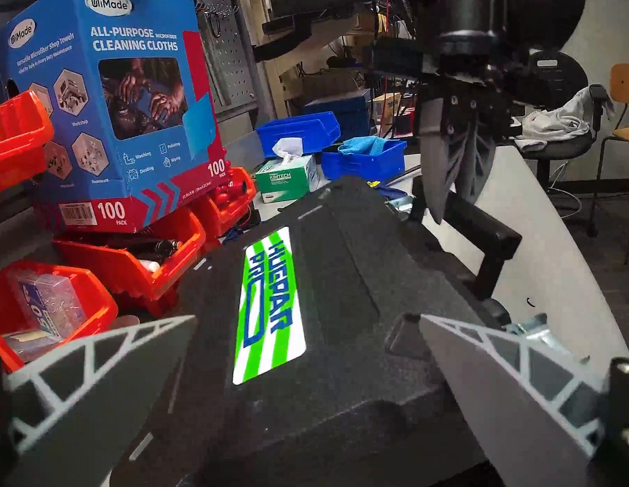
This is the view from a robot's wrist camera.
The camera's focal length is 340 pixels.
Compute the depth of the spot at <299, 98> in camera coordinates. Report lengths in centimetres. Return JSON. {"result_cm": 124.8}
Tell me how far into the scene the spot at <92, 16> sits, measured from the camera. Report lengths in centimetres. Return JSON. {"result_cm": 24.8}
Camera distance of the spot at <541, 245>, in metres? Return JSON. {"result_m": 0.434}
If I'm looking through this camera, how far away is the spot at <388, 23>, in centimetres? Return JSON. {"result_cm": 148.6}
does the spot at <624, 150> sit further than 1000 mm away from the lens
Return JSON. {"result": true}
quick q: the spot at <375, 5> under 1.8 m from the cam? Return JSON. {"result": true}
